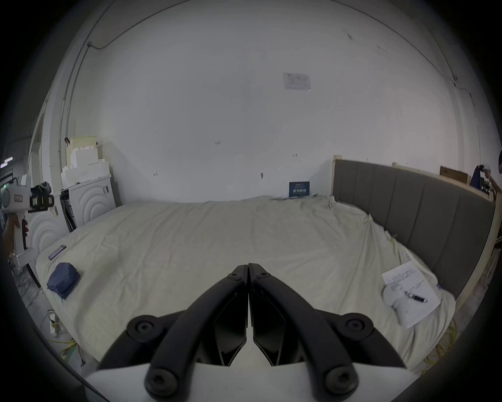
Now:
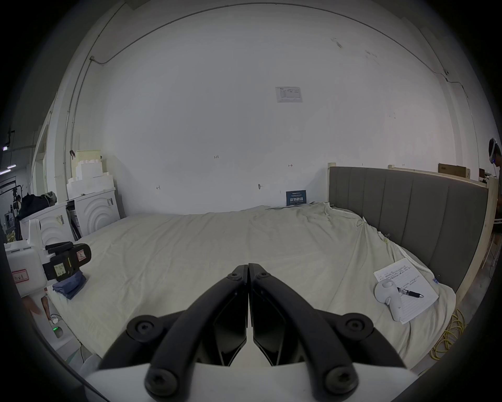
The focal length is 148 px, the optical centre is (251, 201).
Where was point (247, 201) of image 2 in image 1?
[248, 190]
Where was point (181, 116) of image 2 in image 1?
[181, 100]
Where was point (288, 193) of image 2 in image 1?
[291, 184]
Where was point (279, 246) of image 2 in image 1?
[285, 241]
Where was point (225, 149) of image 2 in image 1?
[227, 135]
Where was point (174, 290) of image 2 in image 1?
[174, 289]
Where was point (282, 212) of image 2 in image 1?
[286, 204]
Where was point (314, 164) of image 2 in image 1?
[320, 155]
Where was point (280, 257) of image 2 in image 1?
[287, 254]
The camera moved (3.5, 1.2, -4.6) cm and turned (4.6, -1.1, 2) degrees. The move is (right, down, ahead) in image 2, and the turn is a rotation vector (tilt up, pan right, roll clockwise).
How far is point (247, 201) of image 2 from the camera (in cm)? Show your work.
Same point in image 1: (248, 190)
Lens distortion: small
Corrected for the turn = (248, 190) rotated by (-4.6, 1.1, -2) degrees = (251, 202)
Shift in x = 251 - 247 = 4 px, too small to triangulate
Estimated depth ≈ 126.4 cm
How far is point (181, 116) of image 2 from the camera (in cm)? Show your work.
Same point in image 1: (181, 100)
Lens distortion: too large to triangulate
Estimated depth ≈ 111.7 cm
